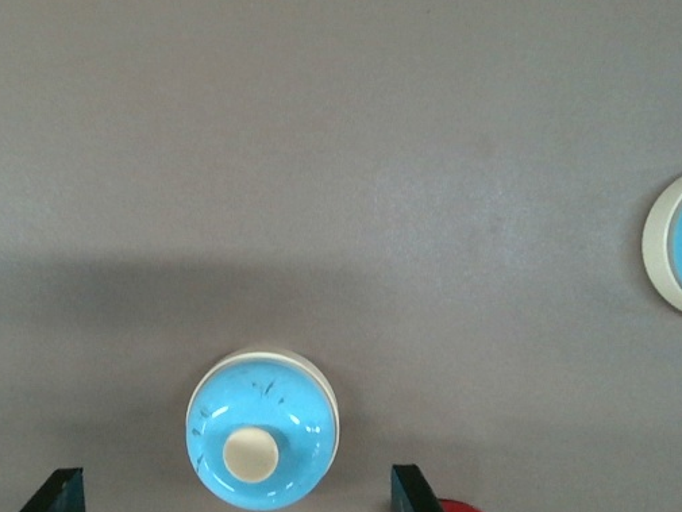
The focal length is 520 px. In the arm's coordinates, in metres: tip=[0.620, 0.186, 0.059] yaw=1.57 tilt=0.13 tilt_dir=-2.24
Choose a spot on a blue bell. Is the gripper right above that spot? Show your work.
Blue bell: pixel (262, 430)
Going straight down, the gripper lands at: (247, 452)
Gap right in the picture ≈ 0.006 m
Gap up in the picture ≈ 0.008 m
Picture right, in the arm's axes = (cos(yaw), sin(yaw)) = (cos(1.57), sin(1.57)) = (0.001, 1.000)
Picture up, in the arm's axes = (-sin(yaw), cos(yaw)) = (-1.000, 0.001)
Move = gap right × picture right + gap up × picture up = 0.006 × (0.001, 1.000) + 0.008 × (-1.000, 0.001) = (-0.008, 0.006) m
Target = tip + move = (0.620, 0.186) + (-0.008, 0.006) = (0.612, 0.192) m
Length of the move = √((-0.008)² + 0.006²) = 0.010 m
Lined up (within 0.02 m)? 0.010 < 0.02, so yes
